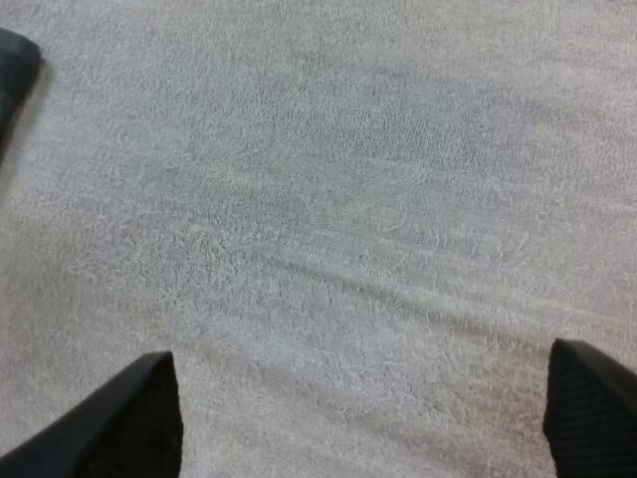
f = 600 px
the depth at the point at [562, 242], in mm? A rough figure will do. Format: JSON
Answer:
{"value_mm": 362}
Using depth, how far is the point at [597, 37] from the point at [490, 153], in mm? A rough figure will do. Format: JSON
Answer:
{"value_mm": 100}
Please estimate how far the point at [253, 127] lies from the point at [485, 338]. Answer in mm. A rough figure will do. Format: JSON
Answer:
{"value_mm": 221}
